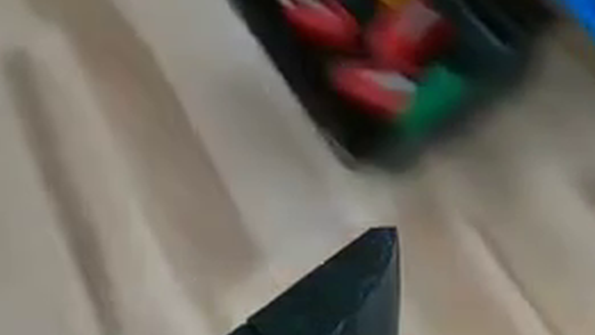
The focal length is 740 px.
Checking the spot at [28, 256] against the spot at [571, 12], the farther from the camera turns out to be the spot at [28, 256].
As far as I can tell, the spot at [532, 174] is 12.9 inches from the camera.
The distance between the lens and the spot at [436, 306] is 12.8 inches.
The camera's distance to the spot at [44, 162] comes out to 18.0 inches.
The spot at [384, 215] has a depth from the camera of 13.9 inches.
